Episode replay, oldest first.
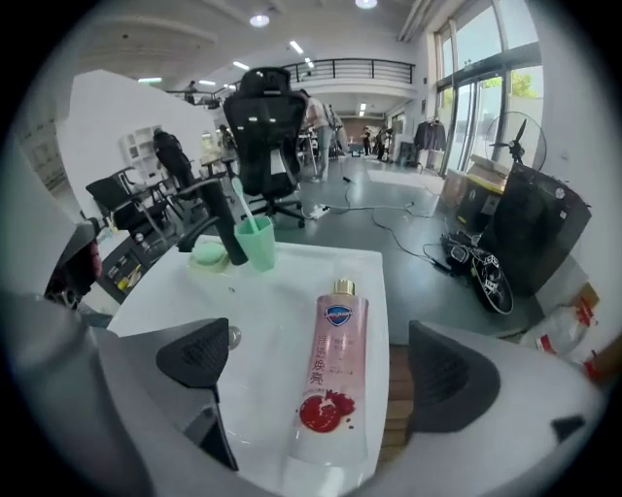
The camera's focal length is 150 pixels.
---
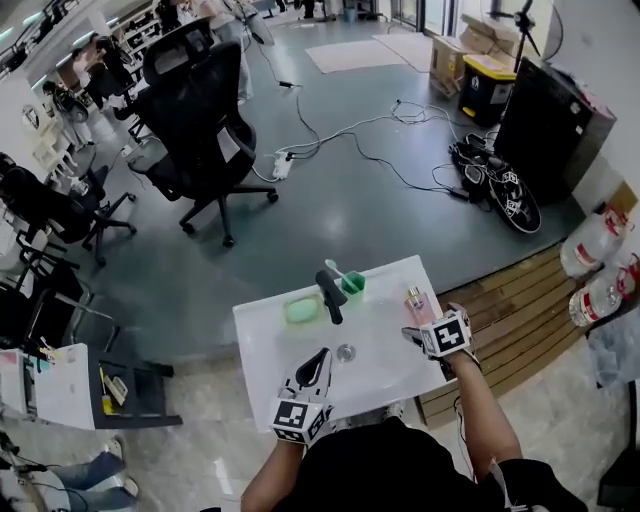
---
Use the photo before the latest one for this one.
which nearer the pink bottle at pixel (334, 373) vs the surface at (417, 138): pink bottle at pixel (334, 373)
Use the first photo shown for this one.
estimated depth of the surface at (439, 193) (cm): 214.8
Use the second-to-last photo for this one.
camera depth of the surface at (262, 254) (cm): 28.1
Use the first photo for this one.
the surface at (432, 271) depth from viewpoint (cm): 91.3
